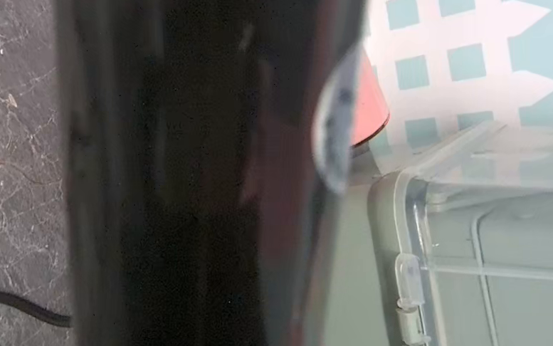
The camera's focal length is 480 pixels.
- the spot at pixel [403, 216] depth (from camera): 29.6 cm
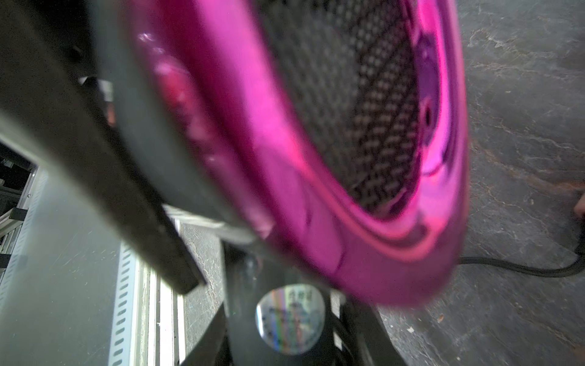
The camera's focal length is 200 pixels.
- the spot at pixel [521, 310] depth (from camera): 15.3 cm
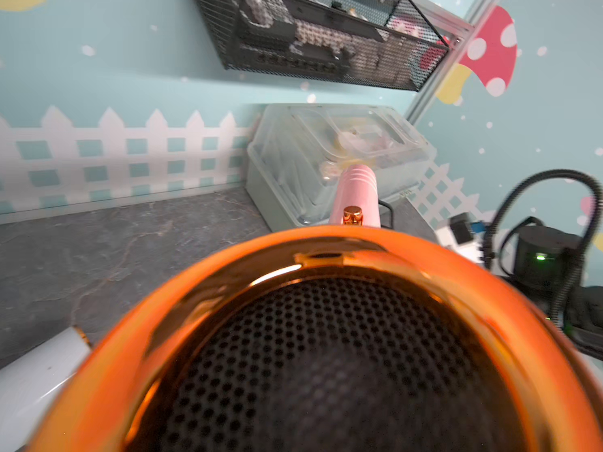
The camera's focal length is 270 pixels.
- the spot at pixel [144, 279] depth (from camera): 45.9 cm
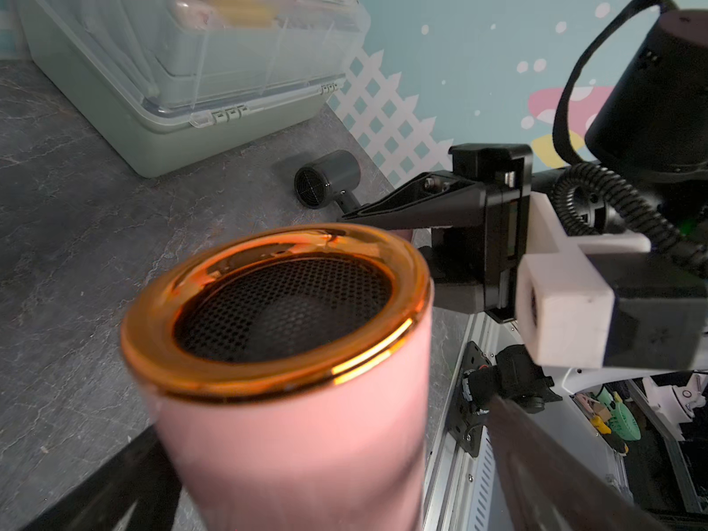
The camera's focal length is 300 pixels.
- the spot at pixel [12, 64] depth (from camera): 31.3 cm
